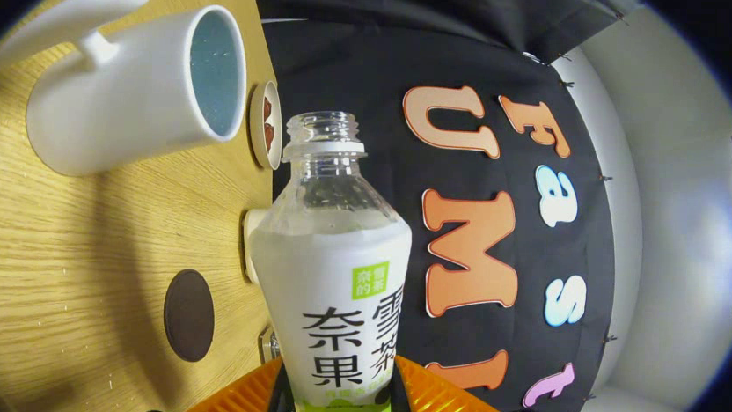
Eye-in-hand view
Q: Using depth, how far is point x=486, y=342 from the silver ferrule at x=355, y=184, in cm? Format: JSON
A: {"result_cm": null}
Q: Can you see a bottle? Format: JSON
A: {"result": true}
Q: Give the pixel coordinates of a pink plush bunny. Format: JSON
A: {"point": null}
